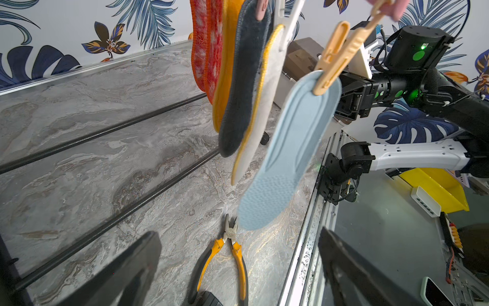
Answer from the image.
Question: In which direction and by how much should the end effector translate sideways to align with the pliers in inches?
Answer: 1.0 in to the left

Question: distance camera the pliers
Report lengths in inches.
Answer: 15.5 in

